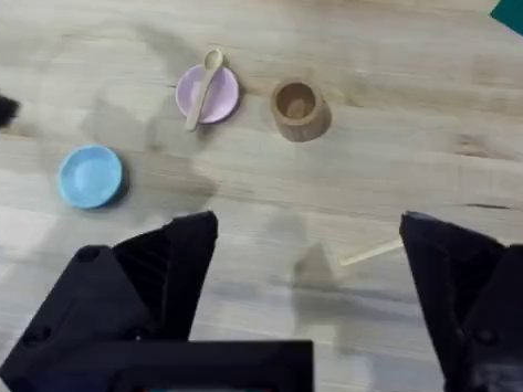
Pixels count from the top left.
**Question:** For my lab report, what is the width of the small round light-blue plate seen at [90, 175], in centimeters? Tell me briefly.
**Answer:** About 7.9 centimetres.

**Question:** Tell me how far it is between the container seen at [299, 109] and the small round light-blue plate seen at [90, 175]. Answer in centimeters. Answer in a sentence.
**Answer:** It comes to 27.0 centimetres.

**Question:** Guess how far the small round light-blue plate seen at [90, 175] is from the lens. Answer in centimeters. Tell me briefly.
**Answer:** Roughly 49.8 centimetres from the viewpoint.

